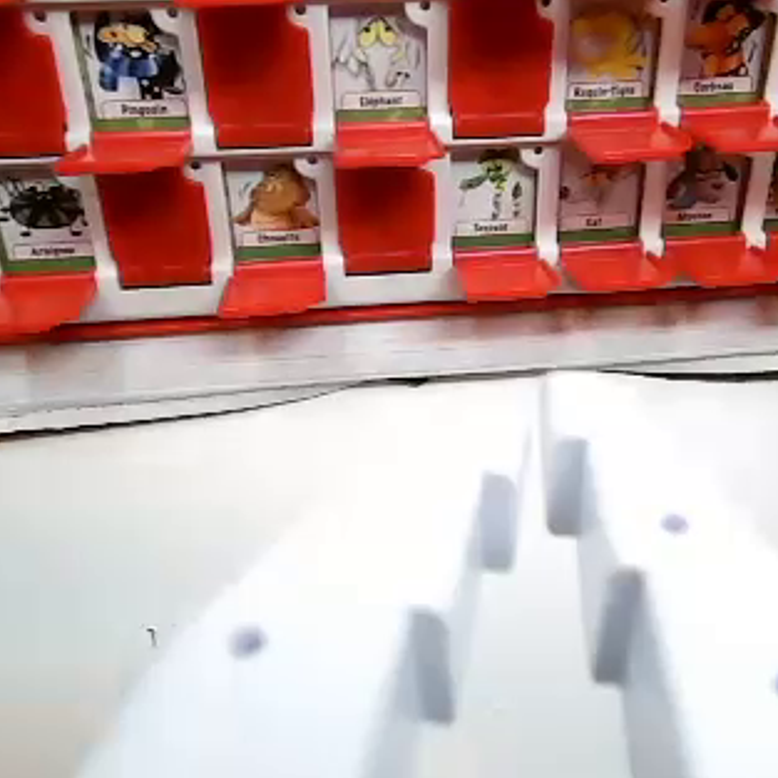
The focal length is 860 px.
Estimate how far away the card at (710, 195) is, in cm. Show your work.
Real size ≈ 2.3 cm
Edges: (666, 192), (741, 198)
Apparent size = √((741 - 666)² + (198 - 192)²) = 75 px
Depth = focal length · real size / apparent size = 860 · 2.3 / 75 = 26.4 cm
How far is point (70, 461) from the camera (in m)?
0.26
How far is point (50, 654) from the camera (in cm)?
23.6
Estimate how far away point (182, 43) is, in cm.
22.0
